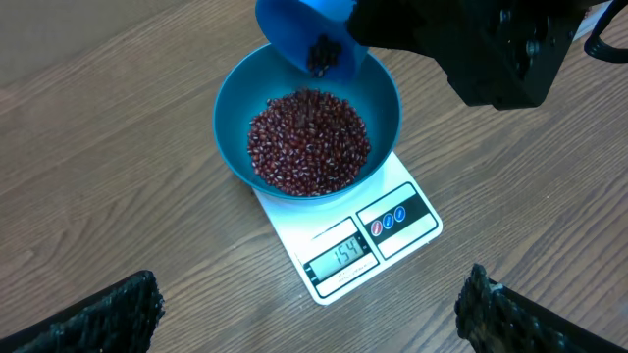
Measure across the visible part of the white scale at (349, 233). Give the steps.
True size ≈ 15.2 cm
Edges: (287, 250), (413, 179)
Size in pixels = √((413 - 287)² + (250 - 179)²) = 145 px
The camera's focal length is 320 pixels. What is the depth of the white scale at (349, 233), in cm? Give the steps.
Depth = focal length · true size / size in pixels = 320 · 15.2 / 145 = 33.5 cm
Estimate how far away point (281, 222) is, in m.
0.330
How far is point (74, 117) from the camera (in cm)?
41.7
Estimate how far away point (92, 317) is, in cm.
6.8
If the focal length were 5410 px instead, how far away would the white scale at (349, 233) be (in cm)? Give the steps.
Depth = focal length · true size / size in pixels = 5410 · 15.2 / 145 = 567.1 cm
